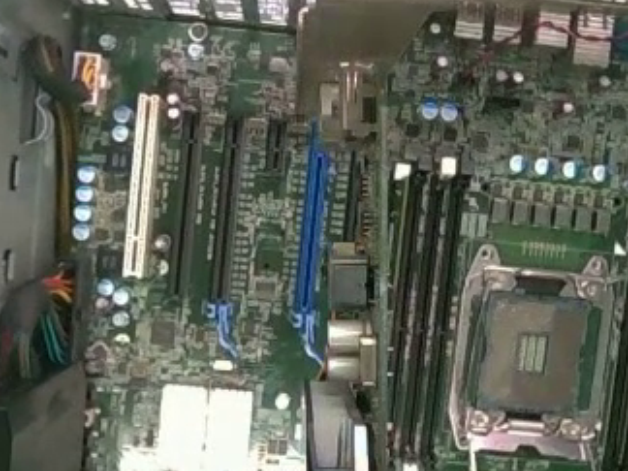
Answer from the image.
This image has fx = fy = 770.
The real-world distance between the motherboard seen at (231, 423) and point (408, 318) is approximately 3.9 inches.
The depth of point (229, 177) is 14.5 inches.
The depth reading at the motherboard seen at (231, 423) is 14.5 inches.
